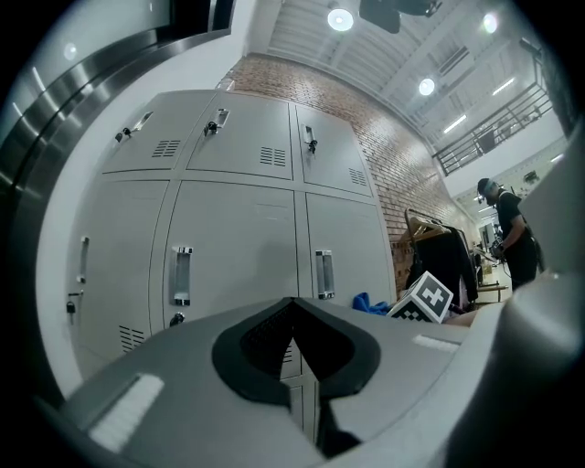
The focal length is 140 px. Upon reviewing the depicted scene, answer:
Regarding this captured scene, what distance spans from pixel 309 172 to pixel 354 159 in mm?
240

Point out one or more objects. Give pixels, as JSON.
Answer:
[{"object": "person", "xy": [510, 239]}]

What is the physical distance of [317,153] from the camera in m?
0.40

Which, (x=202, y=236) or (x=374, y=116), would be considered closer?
(x=202, y=236)

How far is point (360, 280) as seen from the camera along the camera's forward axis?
0.32 metres

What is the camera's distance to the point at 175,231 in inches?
8.59

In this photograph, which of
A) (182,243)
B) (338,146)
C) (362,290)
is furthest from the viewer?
(338,146)

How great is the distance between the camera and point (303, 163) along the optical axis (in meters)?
0.37

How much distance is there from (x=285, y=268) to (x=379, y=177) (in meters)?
1.95

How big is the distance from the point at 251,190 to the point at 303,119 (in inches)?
15.95

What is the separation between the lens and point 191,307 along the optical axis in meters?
0.19

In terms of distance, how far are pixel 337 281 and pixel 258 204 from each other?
248mm

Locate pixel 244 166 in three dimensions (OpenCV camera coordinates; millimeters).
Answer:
(-117, -159, 305)

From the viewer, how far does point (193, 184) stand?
0.25 metres

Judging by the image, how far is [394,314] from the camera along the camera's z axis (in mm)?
168

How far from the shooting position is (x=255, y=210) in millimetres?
284

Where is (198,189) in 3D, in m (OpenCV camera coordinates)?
(-0.201, -0.092, 0.255)

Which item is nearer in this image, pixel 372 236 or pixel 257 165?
pixel 257 165
